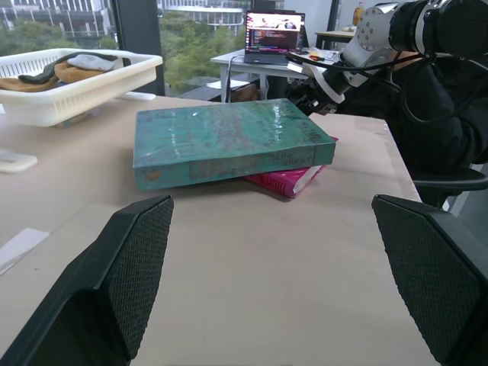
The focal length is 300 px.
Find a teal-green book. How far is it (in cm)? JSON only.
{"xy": [192, 145], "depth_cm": 36.0}
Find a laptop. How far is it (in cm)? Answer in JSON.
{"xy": [273, 32], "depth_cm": 138.4}
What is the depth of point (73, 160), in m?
0.427
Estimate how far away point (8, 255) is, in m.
0.265
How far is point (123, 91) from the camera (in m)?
0.560
